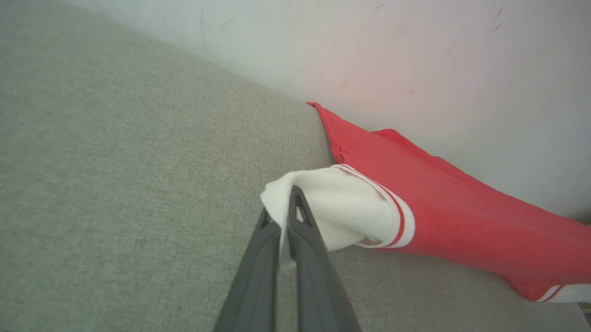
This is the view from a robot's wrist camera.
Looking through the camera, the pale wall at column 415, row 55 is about 15 in away.
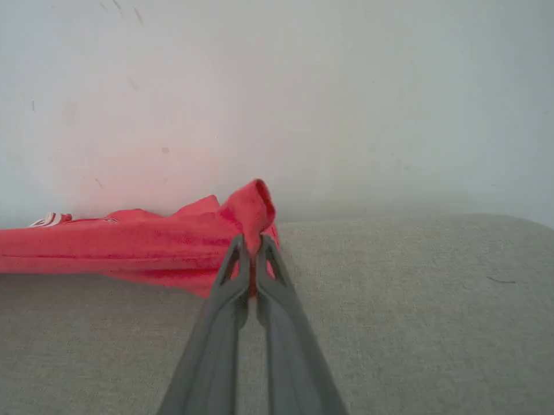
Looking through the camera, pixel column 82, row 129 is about 13 in away.
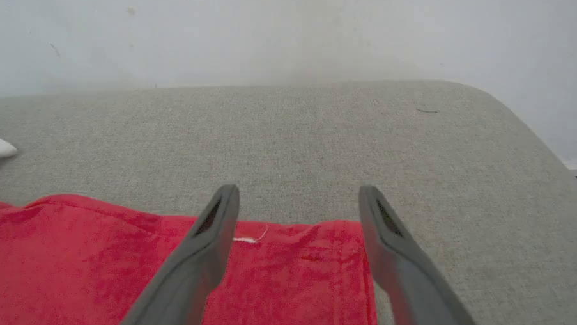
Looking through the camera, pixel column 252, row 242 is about 8 in away.
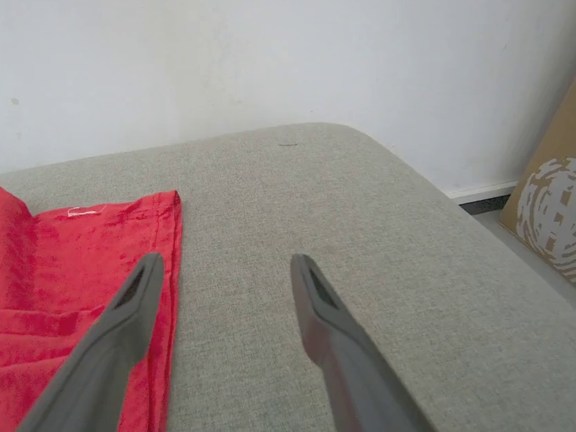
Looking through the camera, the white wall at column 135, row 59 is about 17 in away.
